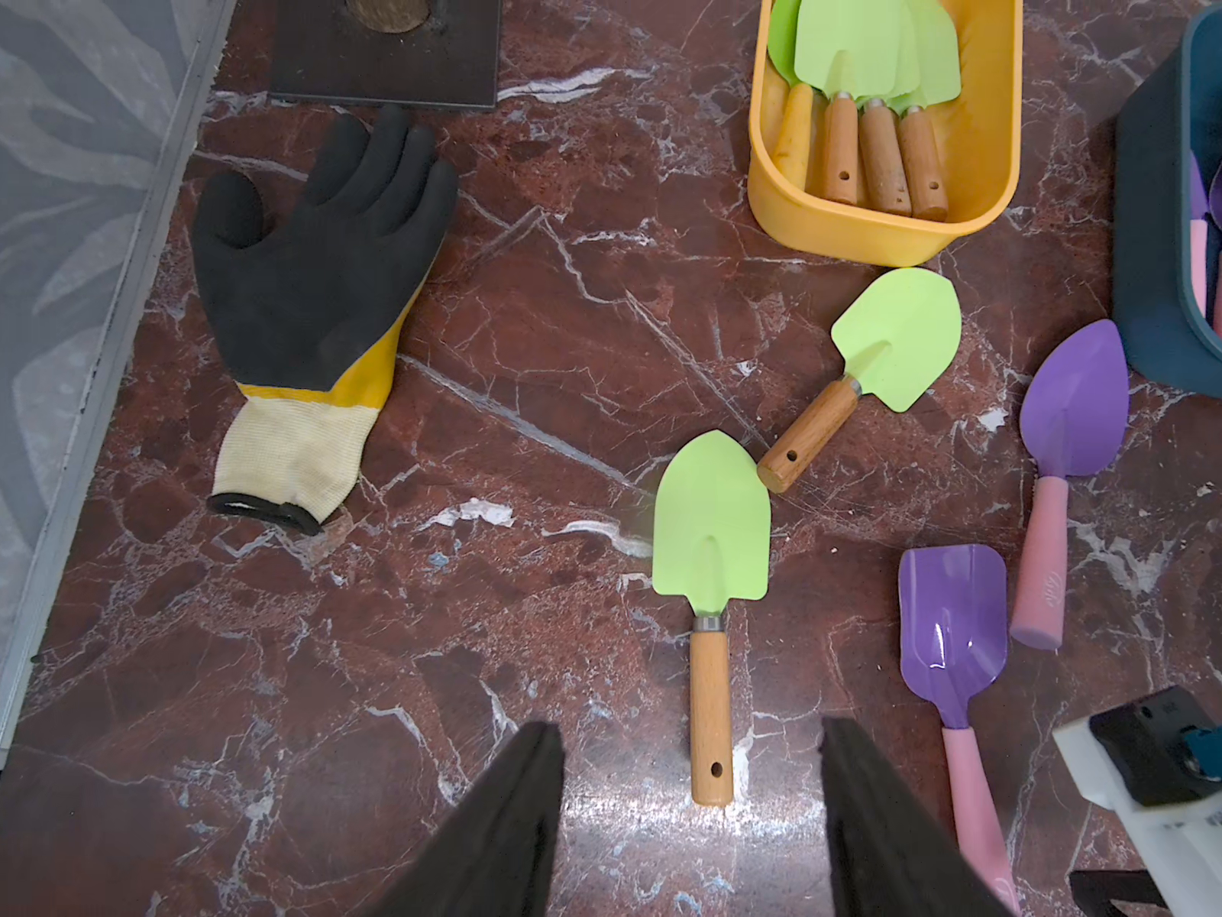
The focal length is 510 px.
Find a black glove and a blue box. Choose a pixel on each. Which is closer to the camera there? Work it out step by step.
Black glove: at (316, 262), depth: about 28.7 cm
Blue box: at (1149, 333), depth: about 33.6 cm
Depths: 28.7 < 33.6
Closer: black glove
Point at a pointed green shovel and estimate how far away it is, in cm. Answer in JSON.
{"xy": [712, 539], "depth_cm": 31.8}
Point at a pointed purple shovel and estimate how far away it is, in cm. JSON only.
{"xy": [1074, 406], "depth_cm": 35.2}
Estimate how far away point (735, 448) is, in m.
0.325
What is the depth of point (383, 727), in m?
0.287
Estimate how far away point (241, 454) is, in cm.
29.0
